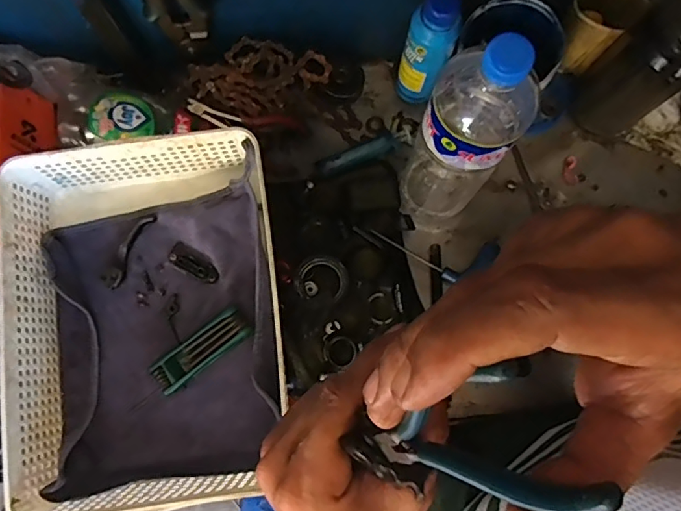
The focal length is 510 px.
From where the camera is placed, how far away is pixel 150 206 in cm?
54.9

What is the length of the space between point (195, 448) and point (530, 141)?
498 millimetres

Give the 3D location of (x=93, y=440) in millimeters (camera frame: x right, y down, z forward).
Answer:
(-246, 185, 495)

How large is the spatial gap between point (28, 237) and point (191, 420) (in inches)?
9.50

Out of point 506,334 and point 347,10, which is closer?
point 506,334

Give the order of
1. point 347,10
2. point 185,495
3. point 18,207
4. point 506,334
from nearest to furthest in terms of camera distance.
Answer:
1. point 506,334
2. point 185,495
3. point 18,207
4. point 347,10

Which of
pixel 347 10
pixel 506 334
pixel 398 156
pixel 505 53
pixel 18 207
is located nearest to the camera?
pixel 506 334

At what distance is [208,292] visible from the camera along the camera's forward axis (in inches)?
20.67

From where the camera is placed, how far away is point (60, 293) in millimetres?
499

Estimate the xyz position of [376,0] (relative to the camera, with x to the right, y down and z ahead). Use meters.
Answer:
(0.036, -0.261, 0.528)

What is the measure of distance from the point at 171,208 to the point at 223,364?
173 mm

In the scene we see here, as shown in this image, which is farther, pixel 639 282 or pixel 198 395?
pixel 198 395

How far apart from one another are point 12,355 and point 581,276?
0.48m

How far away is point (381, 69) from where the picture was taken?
0.61m

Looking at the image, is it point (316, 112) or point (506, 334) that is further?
point (316, 112)

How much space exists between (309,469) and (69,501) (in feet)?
1.19

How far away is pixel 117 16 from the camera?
50.0 cm

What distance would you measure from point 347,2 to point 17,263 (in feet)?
1.35

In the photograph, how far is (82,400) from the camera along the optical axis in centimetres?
50.2

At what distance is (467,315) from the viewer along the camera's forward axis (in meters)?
0.14

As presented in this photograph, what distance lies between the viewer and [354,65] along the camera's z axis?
58.6 centimetres

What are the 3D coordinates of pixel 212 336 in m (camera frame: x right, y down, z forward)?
(-0.129, 0.082, 0.503)

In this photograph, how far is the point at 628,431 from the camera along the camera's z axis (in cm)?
16.3
